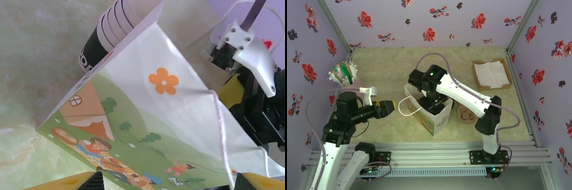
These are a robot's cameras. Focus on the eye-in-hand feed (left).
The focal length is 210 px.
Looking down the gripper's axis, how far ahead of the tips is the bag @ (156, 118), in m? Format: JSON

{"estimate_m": 0.09}

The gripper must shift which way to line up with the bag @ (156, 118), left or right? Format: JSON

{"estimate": "left"}

